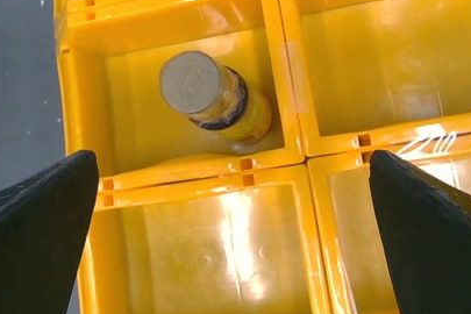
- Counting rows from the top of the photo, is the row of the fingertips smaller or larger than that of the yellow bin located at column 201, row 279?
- The row number is smaller for the fingertips.
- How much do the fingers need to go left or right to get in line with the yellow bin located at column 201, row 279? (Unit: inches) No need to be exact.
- 1 inch left, more or less.
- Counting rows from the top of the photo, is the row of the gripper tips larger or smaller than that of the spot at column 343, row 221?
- The row number is smaller for the gripper tips.
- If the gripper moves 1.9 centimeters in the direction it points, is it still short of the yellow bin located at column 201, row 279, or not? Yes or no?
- Yes.
